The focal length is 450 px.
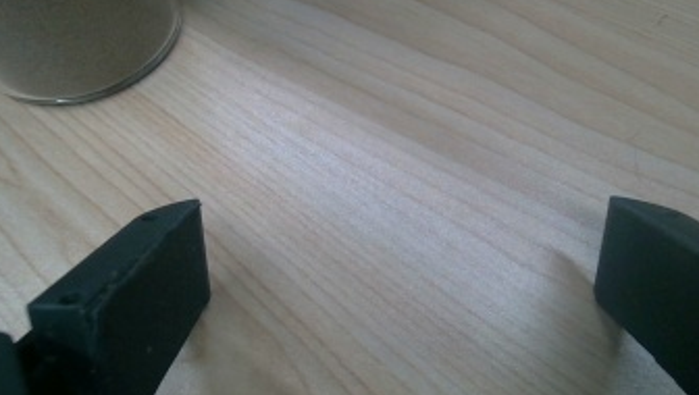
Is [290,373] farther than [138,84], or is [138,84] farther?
[138,84]

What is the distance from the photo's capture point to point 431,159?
104 mm

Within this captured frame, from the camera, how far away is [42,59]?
0.099m

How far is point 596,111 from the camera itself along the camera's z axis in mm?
110

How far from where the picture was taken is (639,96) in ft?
0.369

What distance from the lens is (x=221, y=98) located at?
4.45 inches

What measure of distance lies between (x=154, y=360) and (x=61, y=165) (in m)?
0.065

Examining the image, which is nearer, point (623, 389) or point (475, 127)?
point (623, 389)

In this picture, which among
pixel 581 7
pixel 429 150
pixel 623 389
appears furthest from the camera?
pixel 581 7

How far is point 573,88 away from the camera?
0.114m

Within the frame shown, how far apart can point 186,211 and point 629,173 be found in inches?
3.74

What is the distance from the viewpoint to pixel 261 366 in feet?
0.273

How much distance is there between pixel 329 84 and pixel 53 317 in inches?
3.25

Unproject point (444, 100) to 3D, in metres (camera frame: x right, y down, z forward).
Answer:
(0.024, -0.024, 0.112)

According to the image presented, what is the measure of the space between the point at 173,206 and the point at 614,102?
0.347 ft

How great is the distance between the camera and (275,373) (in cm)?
8.3

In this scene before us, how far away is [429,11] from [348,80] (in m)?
0.035

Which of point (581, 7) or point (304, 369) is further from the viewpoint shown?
point (581, 7)

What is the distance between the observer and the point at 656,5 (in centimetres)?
12.8

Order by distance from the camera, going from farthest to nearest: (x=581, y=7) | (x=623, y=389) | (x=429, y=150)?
(x=581, y=7) → (x=429, y=150) → (x=623, y=389)

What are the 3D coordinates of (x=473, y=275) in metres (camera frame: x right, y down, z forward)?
(0.025, 0.016, 0.091)

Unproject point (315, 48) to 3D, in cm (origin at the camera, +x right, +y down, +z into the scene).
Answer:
(-0.9, -4.0, 12.1)
